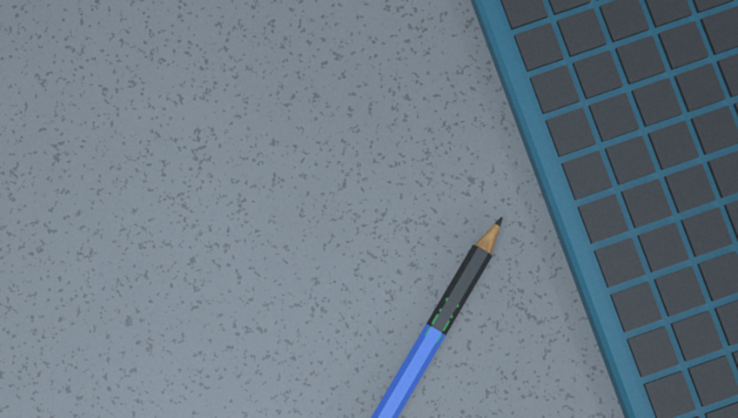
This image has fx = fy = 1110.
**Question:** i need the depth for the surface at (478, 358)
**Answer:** ~46.2 cm

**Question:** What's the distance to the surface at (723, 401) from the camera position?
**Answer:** ~44.6 cm

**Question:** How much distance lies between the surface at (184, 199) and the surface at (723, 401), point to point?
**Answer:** ~23.7 cm

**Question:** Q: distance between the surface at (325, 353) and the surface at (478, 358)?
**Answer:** ~6.4 cm

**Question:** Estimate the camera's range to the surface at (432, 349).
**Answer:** ~45.4 cm

